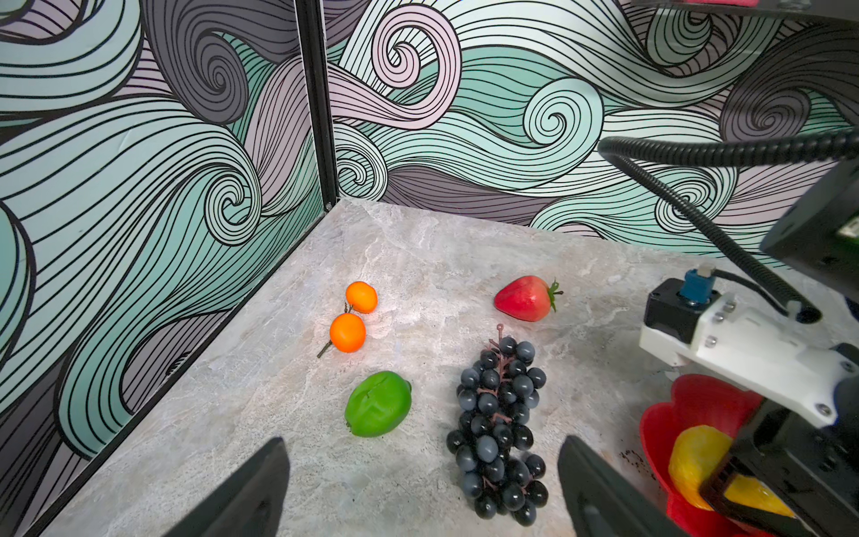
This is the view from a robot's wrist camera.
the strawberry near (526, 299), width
7.2 cm
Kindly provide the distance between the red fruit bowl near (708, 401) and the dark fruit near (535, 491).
20.2 cm
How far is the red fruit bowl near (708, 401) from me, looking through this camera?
29.8 cm
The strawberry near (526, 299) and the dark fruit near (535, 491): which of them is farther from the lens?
The strawberry
